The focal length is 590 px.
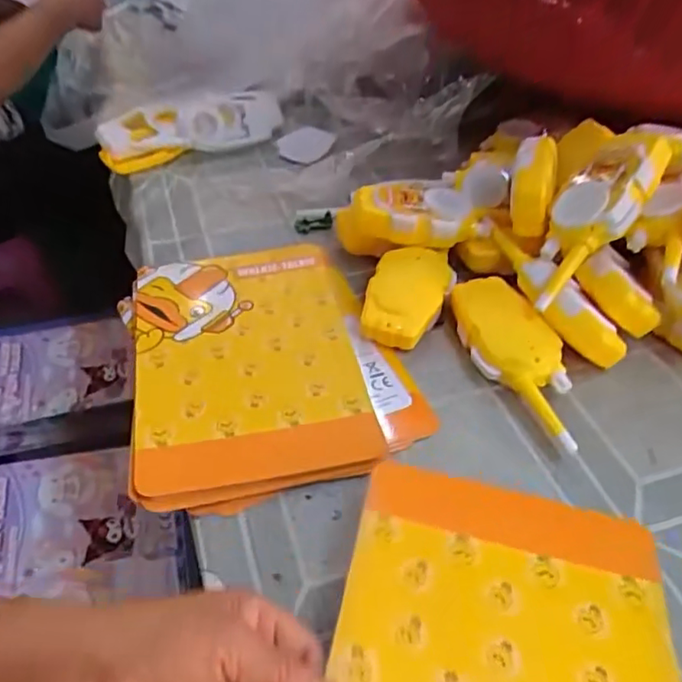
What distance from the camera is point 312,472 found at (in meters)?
0.400

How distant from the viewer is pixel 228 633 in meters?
0.268

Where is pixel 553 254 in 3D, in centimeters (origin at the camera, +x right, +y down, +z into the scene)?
(17.3, -7.0, 48.4)

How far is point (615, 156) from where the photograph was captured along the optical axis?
0.486m

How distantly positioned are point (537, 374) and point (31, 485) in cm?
62.0

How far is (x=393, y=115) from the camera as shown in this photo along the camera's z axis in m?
0.700

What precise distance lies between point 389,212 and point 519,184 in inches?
4.34

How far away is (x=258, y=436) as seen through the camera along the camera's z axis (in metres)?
0.417

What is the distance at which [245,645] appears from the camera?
0.266 m

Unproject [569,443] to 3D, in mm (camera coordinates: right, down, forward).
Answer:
(159, 71, 414)

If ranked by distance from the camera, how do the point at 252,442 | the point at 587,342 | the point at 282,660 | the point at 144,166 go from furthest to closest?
the point at 144,166, the point at 587,342, the point at 252,442, the point at 282,660

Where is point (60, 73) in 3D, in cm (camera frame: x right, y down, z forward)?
(-54.7, -52.3, 114.3)

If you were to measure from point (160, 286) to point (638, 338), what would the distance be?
0.406m

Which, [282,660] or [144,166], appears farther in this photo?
[144,166]

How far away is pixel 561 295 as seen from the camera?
46.1 cm

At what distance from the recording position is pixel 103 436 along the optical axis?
855 millimetres

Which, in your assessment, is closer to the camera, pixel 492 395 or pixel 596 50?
pixel 492 395

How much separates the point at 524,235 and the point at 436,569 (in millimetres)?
302

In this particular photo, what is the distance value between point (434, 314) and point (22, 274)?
0.878m

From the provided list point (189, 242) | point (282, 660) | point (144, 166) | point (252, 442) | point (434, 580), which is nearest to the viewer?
point (282, 660)

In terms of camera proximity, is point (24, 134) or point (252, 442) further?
point (24, 134)

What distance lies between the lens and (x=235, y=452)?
407 mm

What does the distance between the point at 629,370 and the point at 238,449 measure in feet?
1.029
